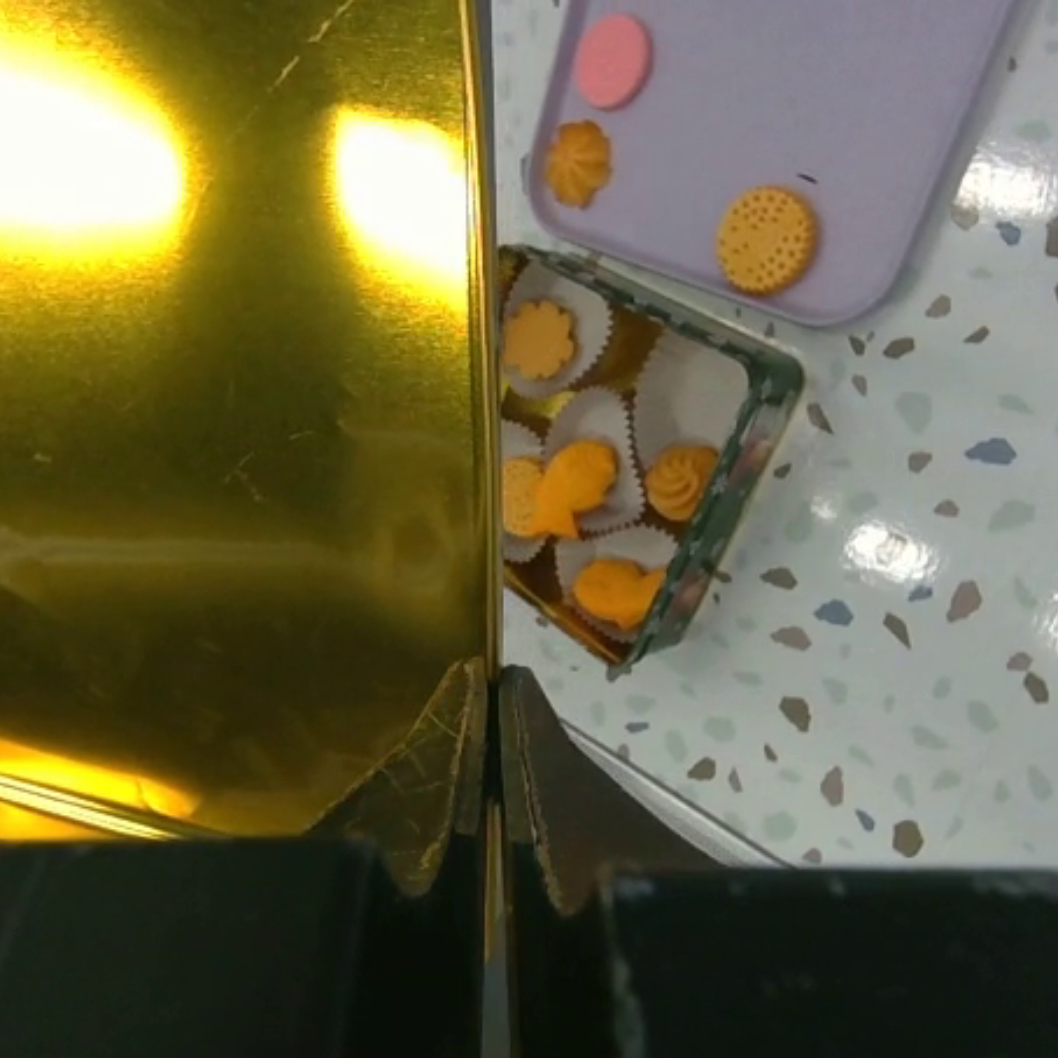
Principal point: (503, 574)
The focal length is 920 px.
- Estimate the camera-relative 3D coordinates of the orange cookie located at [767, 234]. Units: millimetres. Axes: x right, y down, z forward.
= (123, -157, 423)
